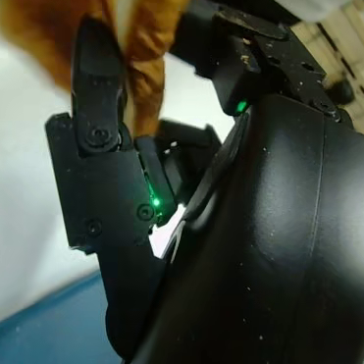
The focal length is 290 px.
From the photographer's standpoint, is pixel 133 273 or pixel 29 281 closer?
pixel 133 273

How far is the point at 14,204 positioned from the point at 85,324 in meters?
0.086

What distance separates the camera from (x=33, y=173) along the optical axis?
189mm

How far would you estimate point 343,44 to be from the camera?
2.325 meters

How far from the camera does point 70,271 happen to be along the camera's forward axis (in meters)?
0.190

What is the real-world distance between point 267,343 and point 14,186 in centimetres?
17.5

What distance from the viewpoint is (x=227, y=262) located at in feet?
0.187

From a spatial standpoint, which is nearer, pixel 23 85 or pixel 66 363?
pixel 66 363

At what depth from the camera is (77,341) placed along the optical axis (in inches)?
7.11

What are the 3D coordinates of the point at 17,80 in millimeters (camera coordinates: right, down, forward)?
(-114, -70, 196)

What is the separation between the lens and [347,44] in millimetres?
2311

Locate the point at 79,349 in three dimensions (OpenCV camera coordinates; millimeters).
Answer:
(-61, 100, 180)

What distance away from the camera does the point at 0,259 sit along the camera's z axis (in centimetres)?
16.6

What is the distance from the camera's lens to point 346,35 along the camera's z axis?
7.456 feet

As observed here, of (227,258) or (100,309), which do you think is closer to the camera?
(227,258)

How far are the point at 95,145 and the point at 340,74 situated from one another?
115.92 inches

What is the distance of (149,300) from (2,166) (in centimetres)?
15.4
